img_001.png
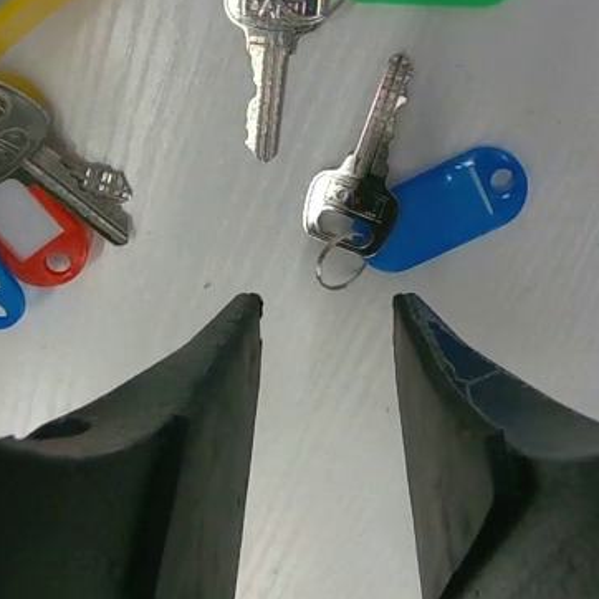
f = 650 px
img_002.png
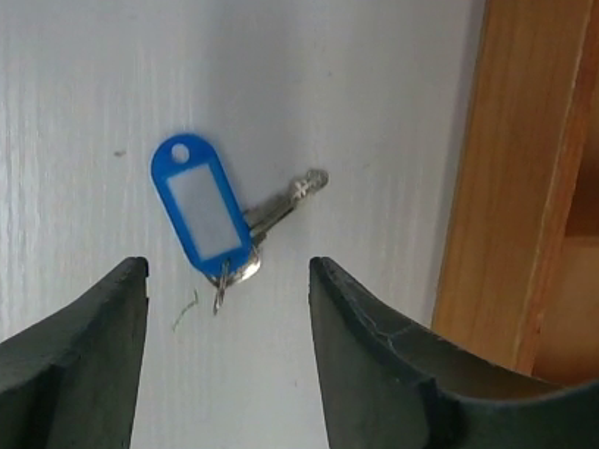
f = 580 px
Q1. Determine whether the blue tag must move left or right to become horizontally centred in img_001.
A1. left

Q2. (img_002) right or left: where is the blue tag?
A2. left

